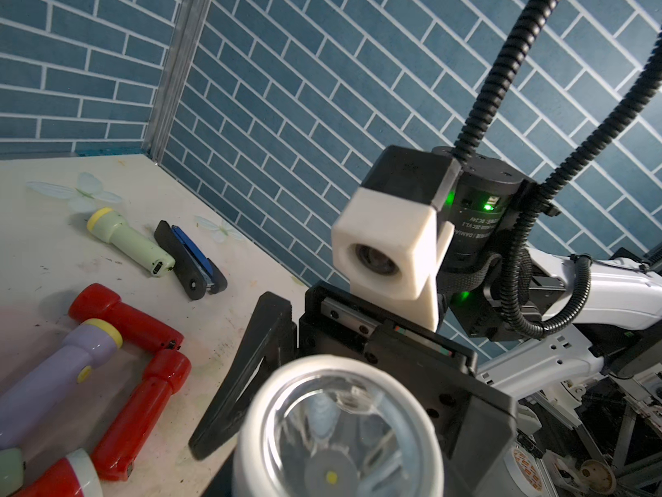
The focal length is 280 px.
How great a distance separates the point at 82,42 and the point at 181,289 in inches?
16.45

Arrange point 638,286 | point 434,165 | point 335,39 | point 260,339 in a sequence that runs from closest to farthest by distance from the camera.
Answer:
point 434,165 → point 260,339 → point 638,286 → point 335,39

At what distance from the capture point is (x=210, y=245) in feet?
1.895

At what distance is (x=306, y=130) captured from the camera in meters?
0.624

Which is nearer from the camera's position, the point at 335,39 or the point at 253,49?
the point at 335,39

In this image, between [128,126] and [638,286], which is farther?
[128,126]

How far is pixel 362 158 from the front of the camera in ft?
2.003

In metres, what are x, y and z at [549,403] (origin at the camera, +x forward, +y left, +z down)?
(0.980, -0.806, 0.535)

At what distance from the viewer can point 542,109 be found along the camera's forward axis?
1.647 feet

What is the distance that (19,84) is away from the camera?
441 millimetres

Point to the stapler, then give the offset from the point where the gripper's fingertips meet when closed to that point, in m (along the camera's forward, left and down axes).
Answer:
(190, 262), offset (0.361, 0.228, -0.033)

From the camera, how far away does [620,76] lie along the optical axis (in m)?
0.469

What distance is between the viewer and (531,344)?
367 millimetres

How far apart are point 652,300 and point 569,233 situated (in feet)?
1.041

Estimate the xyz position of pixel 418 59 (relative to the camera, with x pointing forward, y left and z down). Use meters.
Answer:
(0.530, -0.162, -0.322)

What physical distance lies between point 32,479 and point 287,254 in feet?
1.802

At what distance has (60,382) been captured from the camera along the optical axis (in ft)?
0.846

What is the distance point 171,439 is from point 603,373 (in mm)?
527
